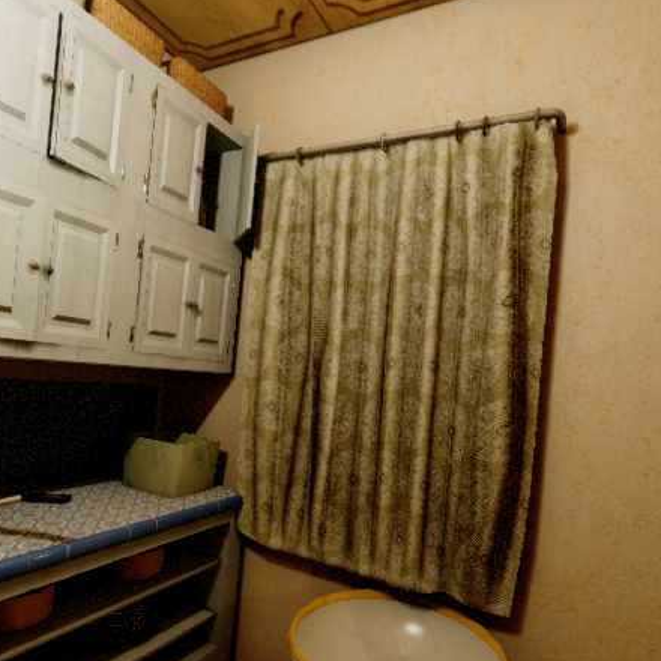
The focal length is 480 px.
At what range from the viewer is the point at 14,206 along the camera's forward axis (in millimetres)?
1414

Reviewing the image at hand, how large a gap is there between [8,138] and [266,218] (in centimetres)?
102

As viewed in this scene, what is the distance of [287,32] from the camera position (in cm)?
233

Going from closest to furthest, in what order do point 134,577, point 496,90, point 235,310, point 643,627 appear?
1. point 643,627
2. point 134,577
3. point 496,90
4. point 235,310

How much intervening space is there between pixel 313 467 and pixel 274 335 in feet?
1.98

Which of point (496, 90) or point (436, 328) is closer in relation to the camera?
point (436, 328)

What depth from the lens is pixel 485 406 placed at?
1.63m

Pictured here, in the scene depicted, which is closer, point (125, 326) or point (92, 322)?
point (92, 322)

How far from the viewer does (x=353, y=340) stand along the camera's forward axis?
194 cm

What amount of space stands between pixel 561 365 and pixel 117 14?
2.03 m

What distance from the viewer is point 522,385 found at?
1617mm

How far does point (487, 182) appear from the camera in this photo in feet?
5.79

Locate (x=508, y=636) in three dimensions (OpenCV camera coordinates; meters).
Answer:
(0.64, 1.10, 1.62)

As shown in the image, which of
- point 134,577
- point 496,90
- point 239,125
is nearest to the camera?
point 134,577

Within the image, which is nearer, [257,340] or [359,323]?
[359,323]

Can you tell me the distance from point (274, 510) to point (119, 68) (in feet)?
5.85

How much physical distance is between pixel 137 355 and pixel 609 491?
1731mm

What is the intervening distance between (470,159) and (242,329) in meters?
1.24

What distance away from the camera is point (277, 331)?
2.13m

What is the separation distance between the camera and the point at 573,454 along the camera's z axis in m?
1.62

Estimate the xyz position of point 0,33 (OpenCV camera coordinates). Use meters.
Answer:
(-0.90, -0.80, 1.40)

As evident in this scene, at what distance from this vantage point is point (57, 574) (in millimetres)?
1369

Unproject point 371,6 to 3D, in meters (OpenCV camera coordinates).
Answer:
(0.17, -1.32, 2.14)
